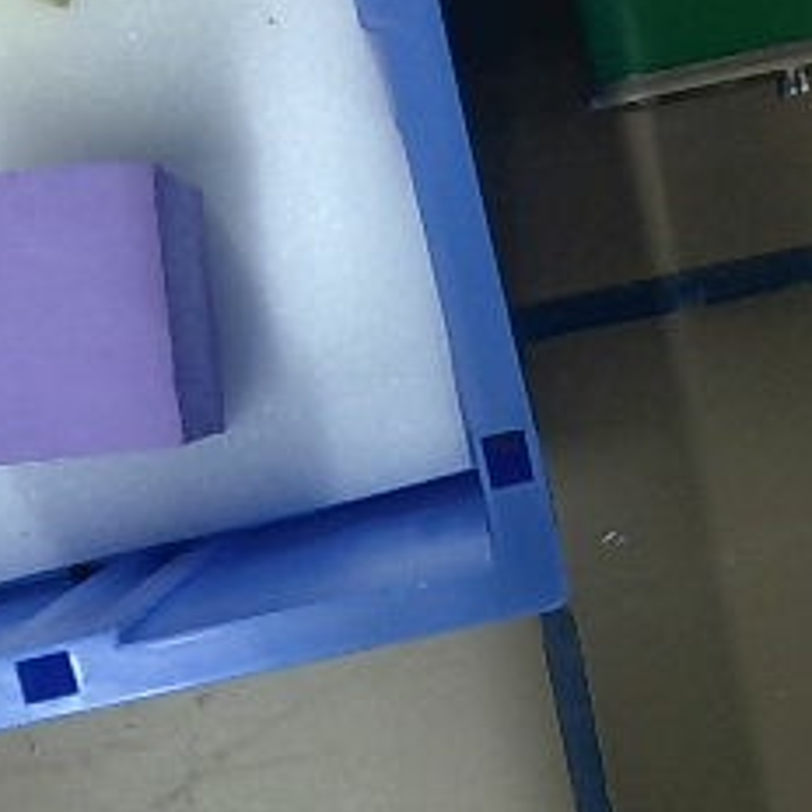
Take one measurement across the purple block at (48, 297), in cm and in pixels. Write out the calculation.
True size ≈ 5.8 cm
Endpoints: (35, 171), (65, 456)
Size in pixels = sqrt((65 - 35)^2 + (456 - 171)^2) = 287 px
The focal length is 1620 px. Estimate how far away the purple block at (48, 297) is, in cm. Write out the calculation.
Depth = focal length * true size / size in pixels = 1620 * 5.8 / 287 = 32.7 cm
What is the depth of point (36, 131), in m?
0.387
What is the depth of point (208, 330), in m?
0.381
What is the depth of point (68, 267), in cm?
33.4
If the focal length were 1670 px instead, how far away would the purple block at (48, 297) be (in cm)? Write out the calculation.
Depth = focal length * true size / size in pixels = 1670 * 5.8 / 287 = 33.7 cm
